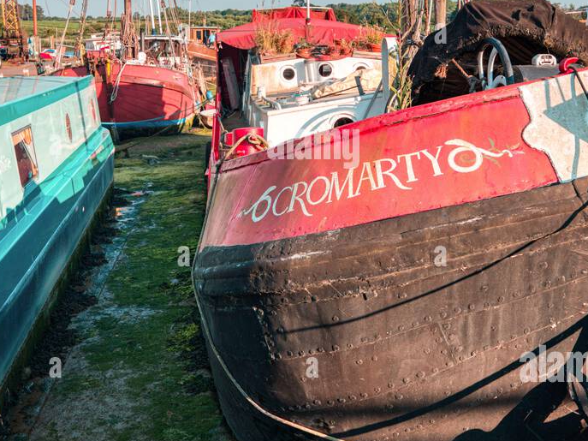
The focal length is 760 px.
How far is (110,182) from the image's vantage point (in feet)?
40.0

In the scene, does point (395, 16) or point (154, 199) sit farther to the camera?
point (154, 199)

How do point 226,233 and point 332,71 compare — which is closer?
point 226,233

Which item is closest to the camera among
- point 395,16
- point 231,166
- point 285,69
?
point 231,166

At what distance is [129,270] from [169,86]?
10377 mm

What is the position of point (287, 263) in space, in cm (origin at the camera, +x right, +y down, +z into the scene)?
(-3, 19, 337)

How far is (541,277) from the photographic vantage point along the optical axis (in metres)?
3.32

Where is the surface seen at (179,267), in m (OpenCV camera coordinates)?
(-1.33, 0.54, 8.84)

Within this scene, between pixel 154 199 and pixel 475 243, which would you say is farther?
pixel 154 199

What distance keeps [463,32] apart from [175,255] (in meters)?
5.62

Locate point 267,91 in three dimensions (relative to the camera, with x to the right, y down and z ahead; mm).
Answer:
(-329, -1613, 9368)

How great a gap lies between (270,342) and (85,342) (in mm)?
3786

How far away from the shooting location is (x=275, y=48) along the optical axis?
10.2 m

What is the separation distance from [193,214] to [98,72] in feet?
27.4

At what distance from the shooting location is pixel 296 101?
774 centimetres

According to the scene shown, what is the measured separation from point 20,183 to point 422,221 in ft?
16.0

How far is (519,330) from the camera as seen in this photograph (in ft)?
11.2

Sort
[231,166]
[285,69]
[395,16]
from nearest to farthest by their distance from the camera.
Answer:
[231,166] → [395,16] → [285,69]

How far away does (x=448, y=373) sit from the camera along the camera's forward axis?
3445 millimetres

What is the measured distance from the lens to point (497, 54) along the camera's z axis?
4702 mm

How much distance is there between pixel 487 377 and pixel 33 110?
607 cm

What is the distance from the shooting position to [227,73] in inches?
479

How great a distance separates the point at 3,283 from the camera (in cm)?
565
